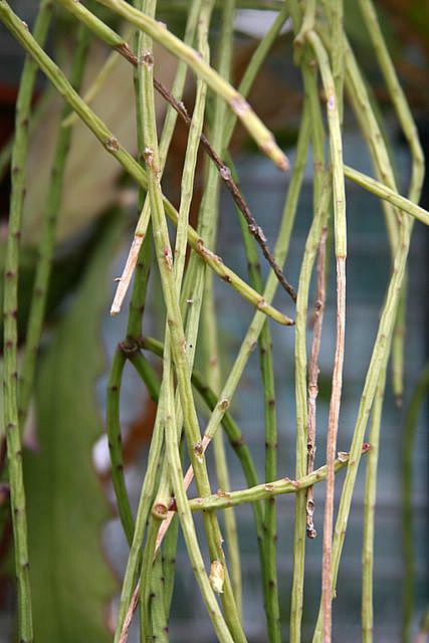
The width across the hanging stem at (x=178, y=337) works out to 0.6 cm.
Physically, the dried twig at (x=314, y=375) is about 17.3 cm in length.
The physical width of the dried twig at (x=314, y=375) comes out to 0.5 cm.
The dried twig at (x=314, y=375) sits 68.2 cm from the camera.
